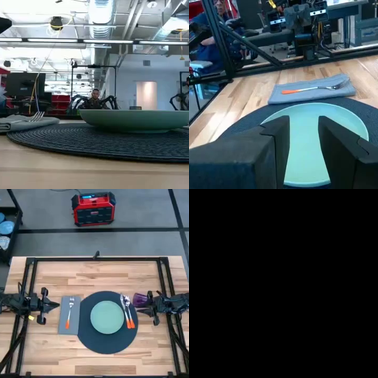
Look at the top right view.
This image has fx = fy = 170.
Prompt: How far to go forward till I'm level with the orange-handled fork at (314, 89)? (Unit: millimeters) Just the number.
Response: 385

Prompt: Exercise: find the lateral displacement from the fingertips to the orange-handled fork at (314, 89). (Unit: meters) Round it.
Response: right by 0.06

